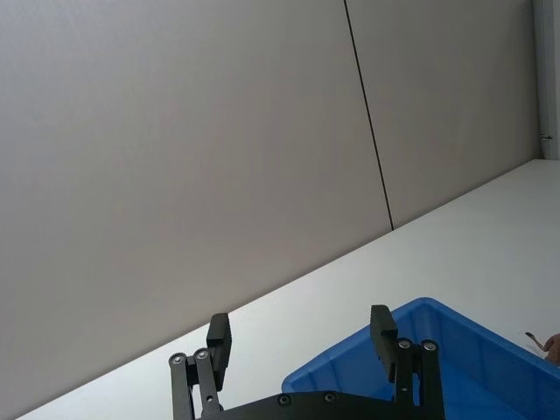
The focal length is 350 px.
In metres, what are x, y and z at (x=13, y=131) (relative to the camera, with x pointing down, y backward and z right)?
(-0.090, -0.420, -0.330)

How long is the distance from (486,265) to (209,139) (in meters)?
0.443

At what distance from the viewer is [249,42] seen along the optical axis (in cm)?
51.3

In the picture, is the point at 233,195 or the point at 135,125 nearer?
the point at 135,125

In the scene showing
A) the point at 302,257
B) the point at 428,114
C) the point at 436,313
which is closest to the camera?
the point at 436,313

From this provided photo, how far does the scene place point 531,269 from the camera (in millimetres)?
460

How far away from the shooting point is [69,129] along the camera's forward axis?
443 mm

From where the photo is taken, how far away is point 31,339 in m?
0.465

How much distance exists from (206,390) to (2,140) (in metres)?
0.440

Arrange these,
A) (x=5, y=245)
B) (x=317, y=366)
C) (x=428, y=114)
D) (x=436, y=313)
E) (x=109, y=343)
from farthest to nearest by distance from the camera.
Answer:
(x=428, y=114)
(x=109, y=343)
(x=5, y=245)
(x=436, y=313)
(x=317, y=366)

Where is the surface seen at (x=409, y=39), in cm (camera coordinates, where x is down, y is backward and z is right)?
(-29.7, -61.5, 23.1)

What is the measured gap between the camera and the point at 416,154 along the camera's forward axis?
67.3 cm

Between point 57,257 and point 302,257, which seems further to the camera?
point 302,257

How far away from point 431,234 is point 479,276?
15.4 cm

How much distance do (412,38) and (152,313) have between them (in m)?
0.644

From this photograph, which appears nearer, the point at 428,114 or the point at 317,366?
the point at 317,366

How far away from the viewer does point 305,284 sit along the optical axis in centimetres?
58.5

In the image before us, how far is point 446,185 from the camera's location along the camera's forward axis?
717 millimetres

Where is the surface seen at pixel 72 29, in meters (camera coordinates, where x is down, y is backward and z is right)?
(-0.219, -0.426, -0.261)

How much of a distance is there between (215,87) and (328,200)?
0.269 m

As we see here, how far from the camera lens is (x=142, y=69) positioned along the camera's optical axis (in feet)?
1.522

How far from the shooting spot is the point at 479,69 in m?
0.687

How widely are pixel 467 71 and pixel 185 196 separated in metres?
0.594
